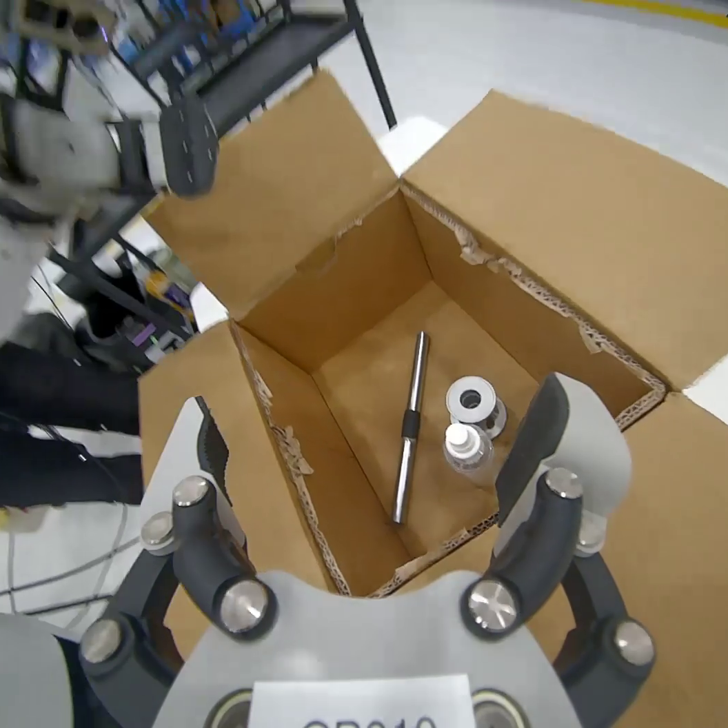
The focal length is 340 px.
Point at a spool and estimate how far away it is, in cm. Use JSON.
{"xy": [472, 402], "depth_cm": 32.2}
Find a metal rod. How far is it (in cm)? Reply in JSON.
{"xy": [420, 357], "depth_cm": 40.9}
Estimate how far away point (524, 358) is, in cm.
34.3
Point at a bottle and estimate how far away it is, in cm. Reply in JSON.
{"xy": [466, 443], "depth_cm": 27.9}
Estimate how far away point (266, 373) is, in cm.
33.8
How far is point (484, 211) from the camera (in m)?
0.274
